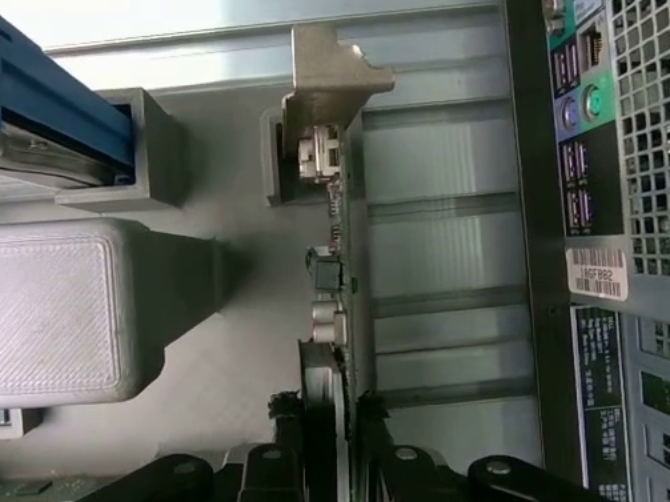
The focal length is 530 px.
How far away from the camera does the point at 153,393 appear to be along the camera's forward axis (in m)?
0.217

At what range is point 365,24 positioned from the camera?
223 millimetres

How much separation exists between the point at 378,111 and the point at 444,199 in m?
0.046

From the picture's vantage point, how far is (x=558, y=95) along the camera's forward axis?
204mm

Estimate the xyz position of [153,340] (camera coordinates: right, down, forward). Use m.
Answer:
(-0.031, 0.015, 0.087)

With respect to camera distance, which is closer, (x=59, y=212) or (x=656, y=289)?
(x=656, y=289)

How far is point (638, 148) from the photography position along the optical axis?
164 millimetres

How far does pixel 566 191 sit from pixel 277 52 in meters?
0.129

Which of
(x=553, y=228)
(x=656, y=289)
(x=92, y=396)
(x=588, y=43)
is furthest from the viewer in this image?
(x=553, y=228)

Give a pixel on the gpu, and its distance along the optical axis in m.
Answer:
[340,282], 0.150 m

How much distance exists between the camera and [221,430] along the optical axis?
219mm

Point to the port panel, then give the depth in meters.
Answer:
(573, 81), 0.194 meters

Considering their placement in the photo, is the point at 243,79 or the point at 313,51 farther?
the point at 243,79

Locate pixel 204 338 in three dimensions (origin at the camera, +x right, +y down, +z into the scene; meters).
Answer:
(-0.055, 0.037, 0.218)

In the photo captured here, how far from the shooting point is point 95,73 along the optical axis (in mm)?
219

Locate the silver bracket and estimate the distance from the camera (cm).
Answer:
[327, 83], 10.7 cm

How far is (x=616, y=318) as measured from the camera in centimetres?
21.3

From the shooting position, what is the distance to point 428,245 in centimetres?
22.6

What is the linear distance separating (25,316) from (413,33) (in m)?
0.196

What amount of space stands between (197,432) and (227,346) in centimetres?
3.9
